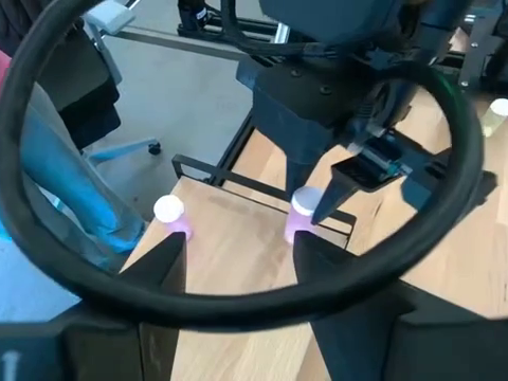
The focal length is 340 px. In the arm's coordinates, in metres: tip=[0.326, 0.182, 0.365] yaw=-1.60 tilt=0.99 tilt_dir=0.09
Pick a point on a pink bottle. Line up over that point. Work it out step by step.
Pink bottle: at (168, 206)
Spot straight below the gripper: (273, 358)
Gap right in the picture: about -0.084 m
Gap up in the picture: about 0.122 m
Picture right, in the arm's axes = (cos(yaw), sin(yaw)) = (cos(-1.60), sin(-1.60)) = (-0.029, -1.000)
Picture up, in the arm's axes = (-sin(yaw), cos(yaw)) = (1.000, -0.029)
Move = gap right * picture right + gap up * picture up = -0.084 * (-0.029, -1.000) + 0.122 * (1.000, -0.029) = (0.124, 0.080) m
New position = tip + move = (0.326, 0.182) + (0.124, 0.080) = (0.450, 0.262) m
Distance to move = sqrt(0.124^2 + 0.080^2) = 0.148 m
Already lined up (within 0.02 m)? 0.148 >= 0.02, so no
